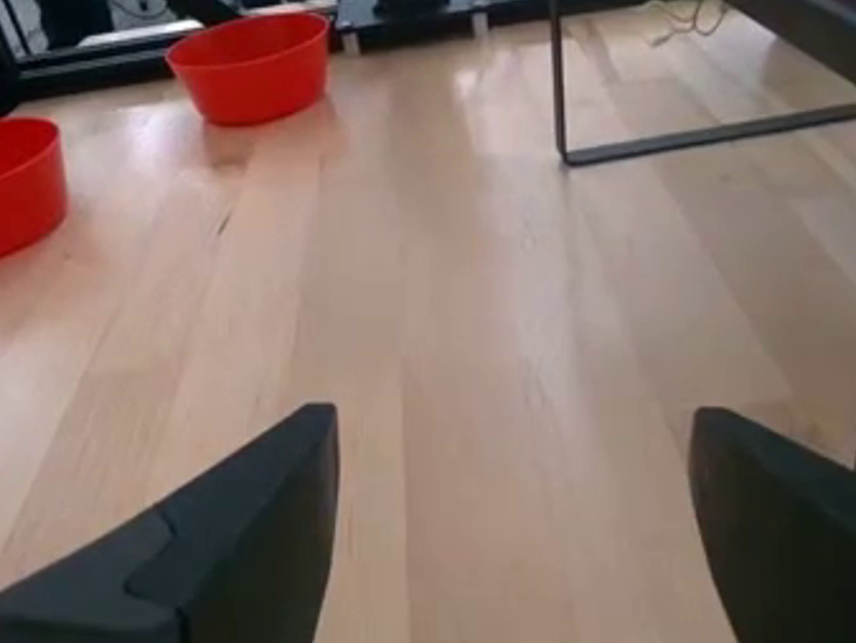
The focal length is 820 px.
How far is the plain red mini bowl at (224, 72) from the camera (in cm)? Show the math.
True size ≈ 10.8 cm
Opposite edges: (186, 87), (326, 52)
Apparent size = √((326 − 186)² + (87 − 52)²) = 144 px
Distance from the camera = focal length × true size / apparent size = 820 × 10.8 / 144 = 61.5 cm
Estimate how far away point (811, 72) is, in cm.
54.7
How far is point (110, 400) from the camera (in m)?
0.360
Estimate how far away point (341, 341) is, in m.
0.373
